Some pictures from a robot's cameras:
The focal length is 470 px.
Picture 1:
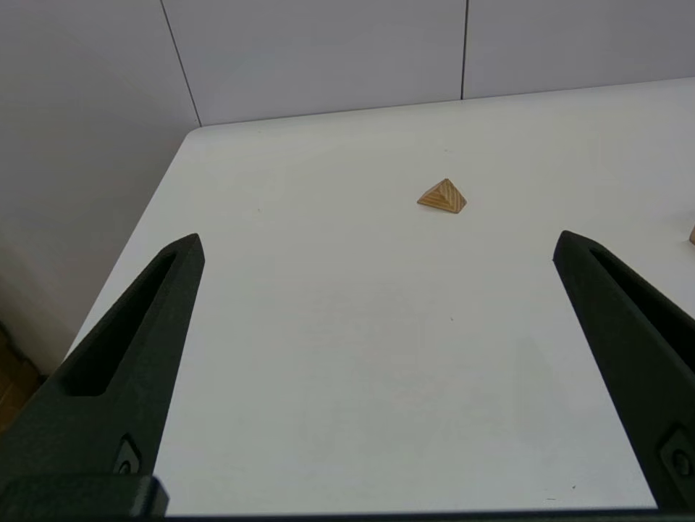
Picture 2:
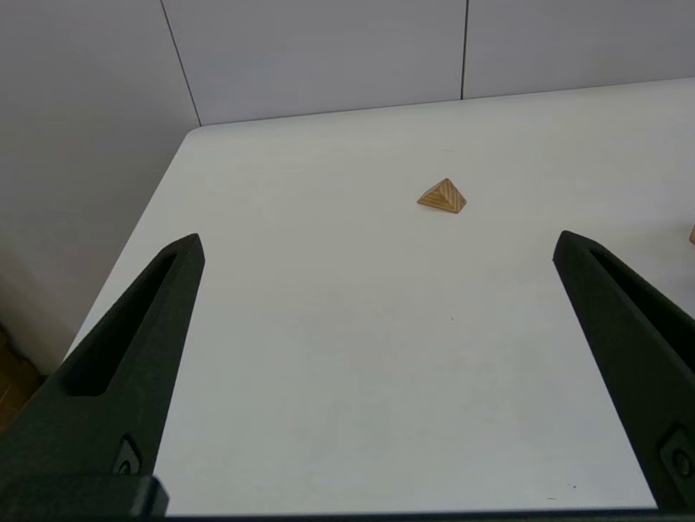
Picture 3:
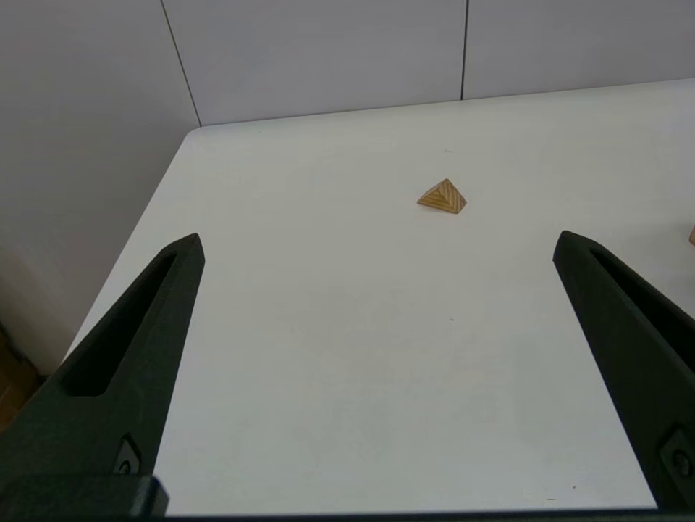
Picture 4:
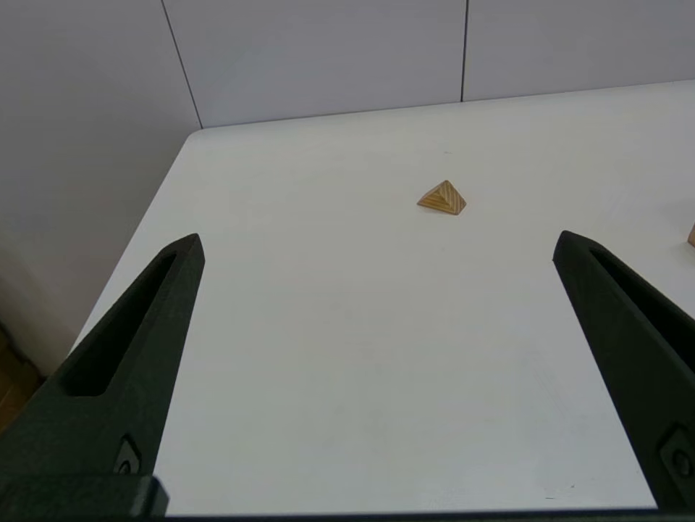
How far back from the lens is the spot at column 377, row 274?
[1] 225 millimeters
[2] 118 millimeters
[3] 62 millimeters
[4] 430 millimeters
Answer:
4
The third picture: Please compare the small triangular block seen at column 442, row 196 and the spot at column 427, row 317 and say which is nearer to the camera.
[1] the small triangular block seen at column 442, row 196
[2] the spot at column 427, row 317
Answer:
2
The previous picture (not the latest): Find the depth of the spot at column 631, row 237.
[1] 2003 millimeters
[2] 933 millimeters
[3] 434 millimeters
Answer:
3
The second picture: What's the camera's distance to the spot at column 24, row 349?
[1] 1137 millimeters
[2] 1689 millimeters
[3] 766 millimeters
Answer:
1
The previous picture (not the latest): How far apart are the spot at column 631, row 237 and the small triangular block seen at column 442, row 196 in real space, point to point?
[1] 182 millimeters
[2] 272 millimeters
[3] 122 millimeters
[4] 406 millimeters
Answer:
1
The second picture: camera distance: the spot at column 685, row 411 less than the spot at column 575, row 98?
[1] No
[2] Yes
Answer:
2
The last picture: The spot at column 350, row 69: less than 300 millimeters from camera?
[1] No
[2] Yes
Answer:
1
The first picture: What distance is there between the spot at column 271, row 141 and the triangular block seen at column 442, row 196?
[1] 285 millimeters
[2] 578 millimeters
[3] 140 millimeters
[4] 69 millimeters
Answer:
1
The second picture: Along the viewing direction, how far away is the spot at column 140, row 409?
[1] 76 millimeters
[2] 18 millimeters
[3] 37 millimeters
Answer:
1
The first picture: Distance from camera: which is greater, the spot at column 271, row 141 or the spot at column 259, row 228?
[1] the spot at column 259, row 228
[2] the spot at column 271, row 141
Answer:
2
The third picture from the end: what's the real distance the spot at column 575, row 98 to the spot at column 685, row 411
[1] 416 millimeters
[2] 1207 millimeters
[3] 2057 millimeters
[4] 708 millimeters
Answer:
4
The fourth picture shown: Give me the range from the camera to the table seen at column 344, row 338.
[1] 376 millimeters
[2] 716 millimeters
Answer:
1
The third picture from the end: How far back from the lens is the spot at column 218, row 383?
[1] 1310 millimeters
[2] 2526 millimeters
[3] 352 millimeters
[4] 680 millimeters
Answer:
3
